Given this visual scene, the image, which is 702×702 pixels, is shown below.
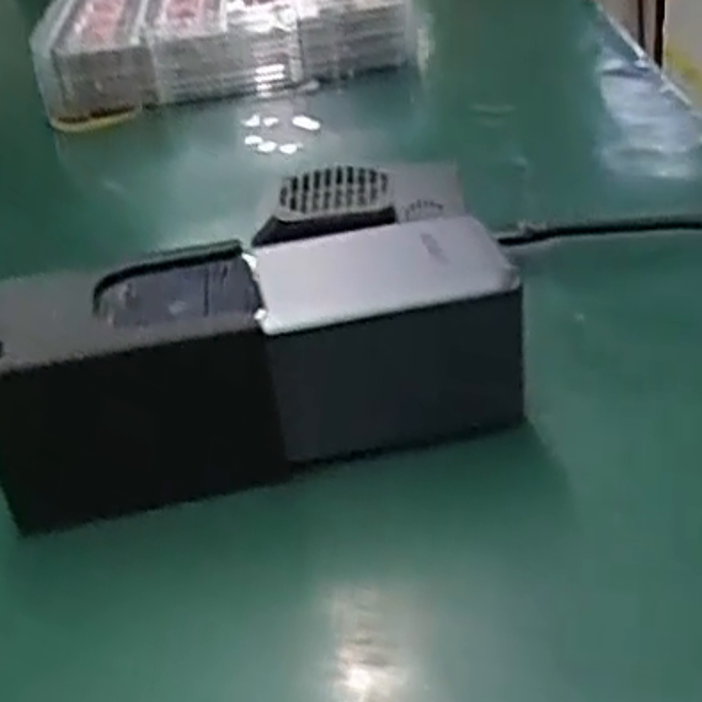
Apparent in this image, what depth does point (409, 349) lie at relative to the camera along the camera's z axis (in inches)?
12.53

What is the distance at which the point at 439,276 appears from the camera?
0.321m

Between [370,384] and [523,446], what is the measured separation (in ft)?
0.165

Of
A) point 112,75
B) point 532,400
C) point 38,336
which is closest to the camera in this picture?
point 38,336

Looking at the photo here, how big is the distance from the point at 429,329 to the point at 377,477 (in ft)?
0.159

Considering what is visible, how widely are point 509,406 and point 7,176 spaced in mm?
1375

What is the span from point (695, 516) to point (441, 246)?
10.6 centimetres

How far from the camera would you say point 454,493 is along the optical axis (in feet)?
1.072

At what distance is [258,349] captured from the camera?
1.016 ft

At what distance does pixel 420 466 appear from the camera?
33.2 centimetres

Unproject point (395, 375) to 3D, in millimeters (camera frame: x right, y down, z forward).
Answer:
(13, 7, 322)

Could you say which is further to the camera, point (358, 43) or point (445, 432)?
point (358, 43)

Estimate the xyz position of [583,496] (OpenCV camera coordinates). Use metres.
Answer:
(0.066, 0.041, 0.317)

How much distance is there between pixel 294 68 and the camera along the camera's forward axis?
62.2cm

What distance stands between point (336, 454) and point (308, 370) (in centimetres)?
3.1

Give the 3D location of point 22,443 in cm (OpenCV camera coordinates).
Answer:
(-9.1, 2.5, 30.7)

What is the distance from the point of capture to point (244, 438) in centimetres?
32.3

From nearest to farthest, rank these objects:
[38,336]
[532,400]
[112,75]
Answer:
[38,336], [532,400], [112,75]

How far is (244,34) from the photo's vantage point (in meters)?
0.612

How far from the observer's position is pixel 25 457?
30.9 centimetres

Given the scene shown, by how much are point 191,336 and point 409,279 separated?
0.213 feet

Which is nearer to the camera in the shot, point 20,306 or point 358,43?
point 20,306

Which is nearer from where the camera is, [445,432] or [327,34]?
[445,432]
